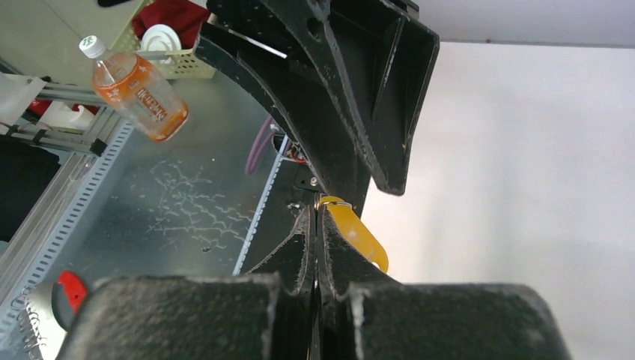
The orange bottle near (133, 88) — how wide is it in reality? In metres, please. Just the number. 0.093
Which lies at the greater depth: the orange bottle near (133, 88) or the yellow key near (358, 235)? orange bottle
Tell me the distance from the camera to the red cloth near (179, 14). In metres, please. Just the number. 0.707
